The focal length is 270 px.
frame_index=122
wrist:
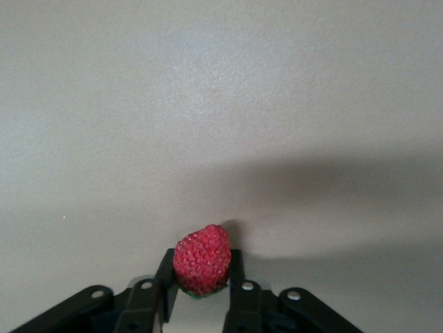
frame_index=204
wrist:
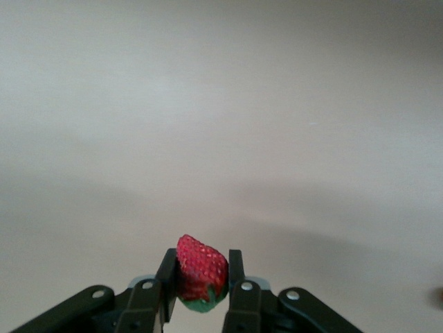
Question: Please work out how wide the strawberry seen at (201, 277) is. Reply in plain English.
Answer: Looks like 2.6 cm.

